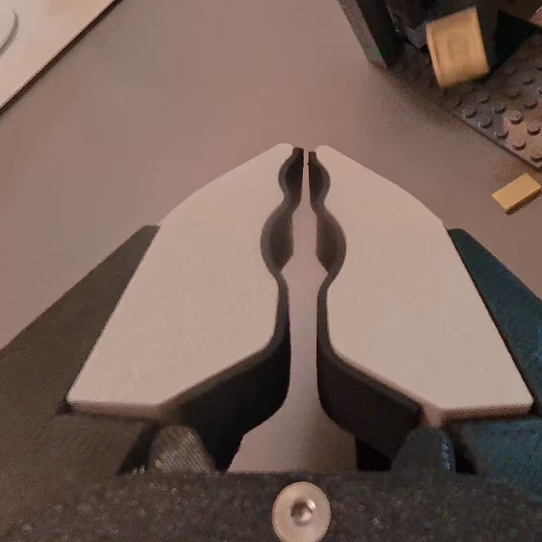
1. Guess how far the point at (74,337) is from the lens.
Approximately 77 mm
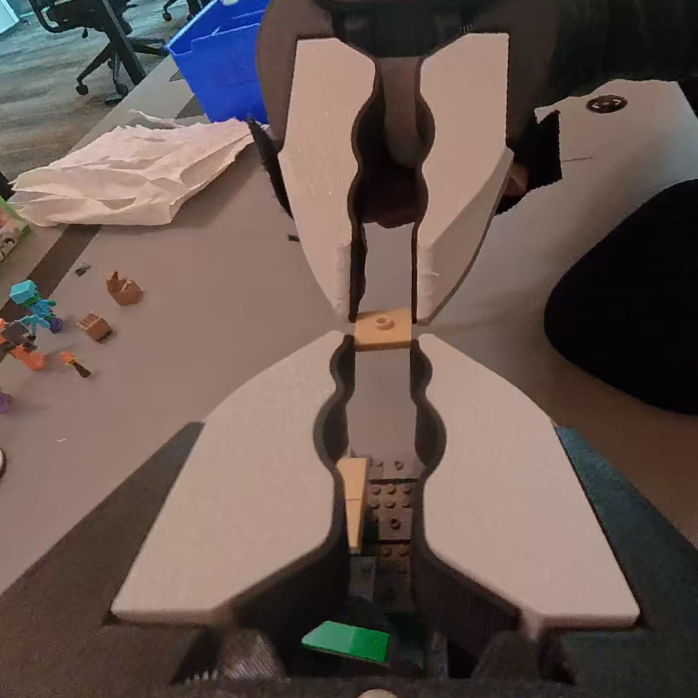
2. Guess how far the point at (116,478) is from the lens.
Approximately 319 mm
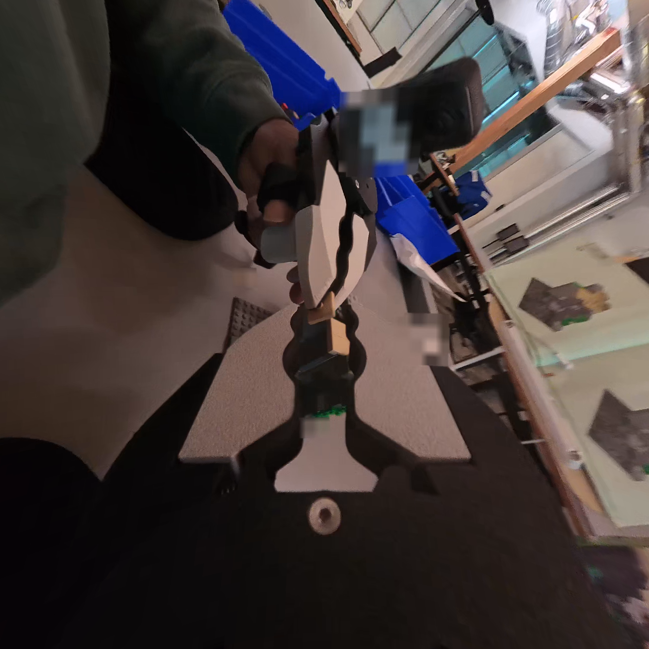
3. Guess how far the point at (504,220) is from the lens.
Approximately 4806 mm
